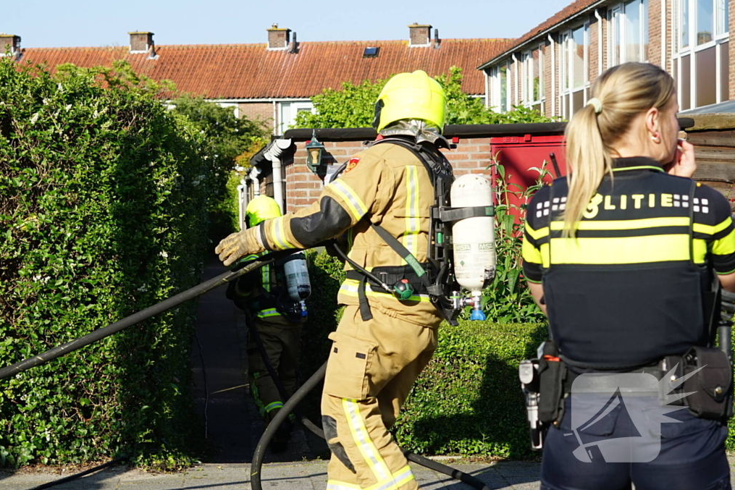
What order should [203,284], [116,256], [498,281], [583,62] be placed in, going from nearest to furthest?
[203,284] → [116,256] → [498,281] → [583,62]

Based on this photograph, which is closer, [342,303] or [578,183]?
[578,183]

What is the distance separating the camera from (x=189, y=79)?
140 feet

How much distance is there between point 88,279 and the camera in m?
4.67

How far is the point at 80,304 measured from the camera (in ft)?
15.4

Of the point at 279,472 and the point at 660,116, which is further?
the point at 279,472

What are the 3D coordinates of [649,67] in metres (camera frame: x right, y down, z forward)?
(0.79, -0.50, 2.30)

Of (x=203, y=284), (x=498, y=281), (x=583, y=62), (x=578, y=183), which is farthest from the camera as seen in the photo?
(x=583, y=62)

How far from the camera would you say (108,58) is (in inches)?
1782

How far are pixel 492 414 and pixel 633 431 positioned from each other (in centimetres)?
306

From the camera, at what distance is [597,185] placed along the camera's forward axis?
2.21 m

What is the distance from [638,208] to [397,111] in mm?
1808

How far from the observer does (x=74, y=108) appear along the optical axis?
4646 mm

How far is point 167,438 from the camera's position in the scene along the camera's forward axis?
504 cm

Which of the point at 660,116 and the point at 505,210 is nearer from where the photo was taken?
the point at 660,116

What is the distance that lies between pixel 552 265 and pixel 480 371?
2.98 metres

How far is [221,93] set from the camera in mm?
41390

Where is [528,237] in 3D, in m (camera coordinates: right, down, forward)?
(0.47, -0.02, 2.41)

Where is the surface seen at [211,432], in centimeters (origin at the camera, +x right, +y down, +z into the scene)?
(-136, 164, 717)

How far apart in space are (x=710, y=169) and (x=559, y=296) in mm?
7854

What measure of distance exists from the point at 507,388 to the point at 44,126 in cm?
316

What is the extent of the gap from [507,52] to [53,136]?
99.7 ft

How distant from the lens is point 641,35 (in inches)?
886
